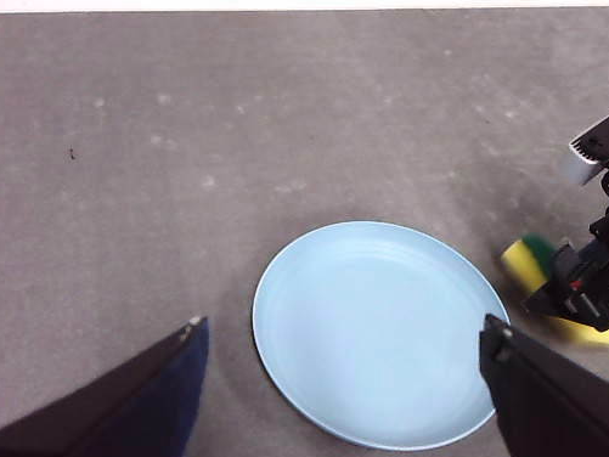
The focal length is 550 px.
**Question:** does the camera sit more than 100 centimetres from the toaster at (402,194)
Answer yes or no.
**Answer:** There isn't a toaster in this view.

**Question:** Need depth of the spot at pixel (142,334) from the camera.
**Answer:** 41.8 centimetres

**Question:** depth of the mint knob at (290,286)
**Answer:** I can't see the mint knob here.

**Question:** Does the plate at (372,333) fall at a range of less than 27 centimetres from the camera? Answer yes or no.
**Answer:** no

